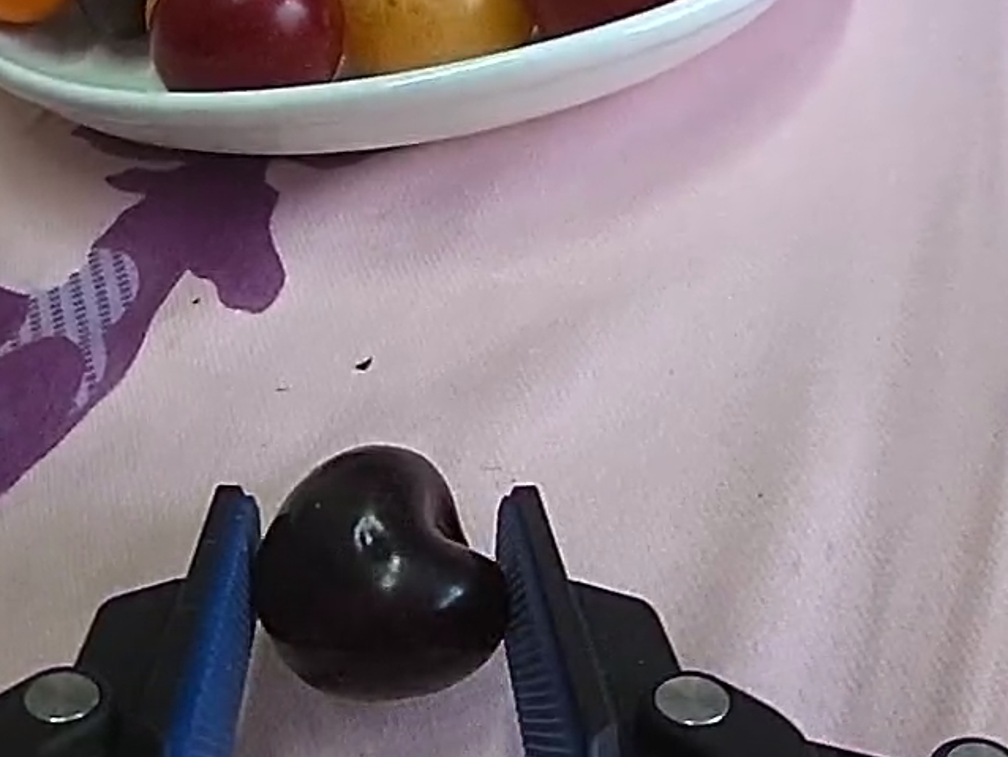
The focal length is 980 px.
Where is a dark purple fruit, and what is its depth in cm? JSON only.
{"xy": [370, 587], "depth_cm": 10.6}
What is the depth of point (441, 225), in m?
0.190
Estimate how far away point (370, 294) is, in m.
0.181
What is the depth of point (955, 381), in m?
0.141
